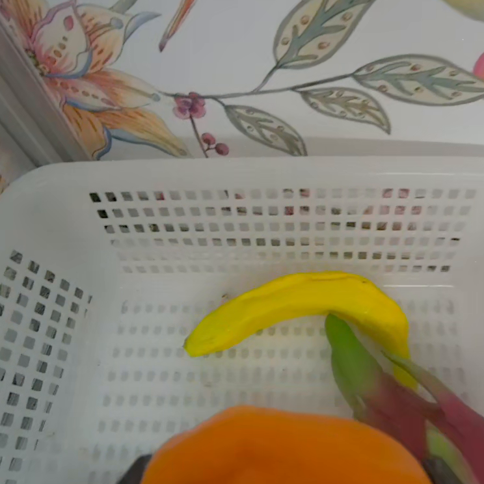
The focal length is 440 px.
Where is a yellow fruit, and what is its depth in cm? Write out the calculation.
Pixel: (298, 295)
Edge pixels: (210, 313), (404, 314)
Span in pixels = sqrt((404 - 210)^2 + (314 - 313)^2) = 194 px
Physical span: about 13.1 cm
Depth = focal length * physical span / span in pixels = 440 * 13.1 / 194 = 29.7 cm
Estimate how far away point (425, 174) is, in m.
0.262
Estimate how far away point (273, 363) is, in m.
0.309
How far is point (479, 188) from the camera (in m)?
0.264
